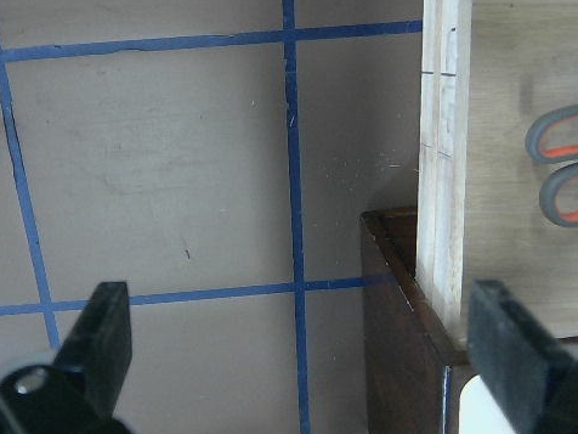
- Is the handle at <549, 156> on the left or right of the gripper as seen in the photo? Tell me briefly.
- The side of the gripper that the handle at <549, 156> is on is the right.
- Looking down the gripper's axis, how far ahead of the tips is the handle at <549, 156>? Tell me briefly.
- The along-axis distance from the fingertips to the handle at <549, 156> works out to 230 millimetres.
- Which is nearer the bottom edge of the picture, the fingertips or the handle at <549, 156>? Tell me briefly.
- The fingertips are nearer the bottom of the picture than the handle at <549, 156>.
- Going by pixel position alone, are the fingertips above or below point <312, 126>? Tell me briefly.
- In the image, the fingertips are below point <312, 126>.
